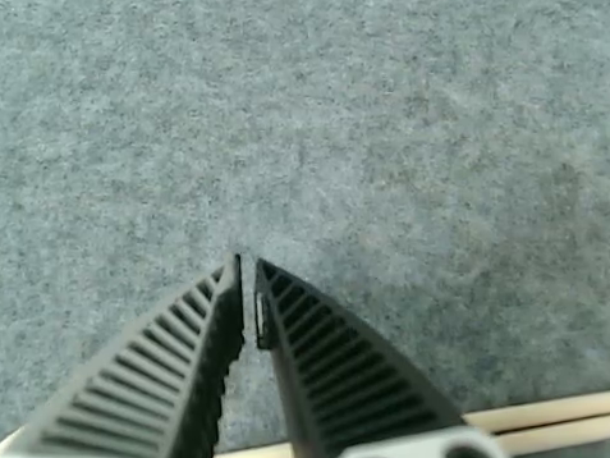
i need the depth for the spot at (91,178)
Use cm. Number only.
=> 20.7
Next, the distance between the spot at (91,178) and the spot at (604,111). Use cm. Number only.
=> 18.7
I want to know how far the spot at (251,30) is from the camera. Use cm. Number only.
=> 23.3
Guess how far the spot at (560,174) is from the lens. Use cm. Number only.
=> 20.1
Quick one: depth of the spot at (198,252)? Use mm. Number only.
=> 193
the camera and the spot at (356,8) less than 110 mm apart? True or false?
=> false
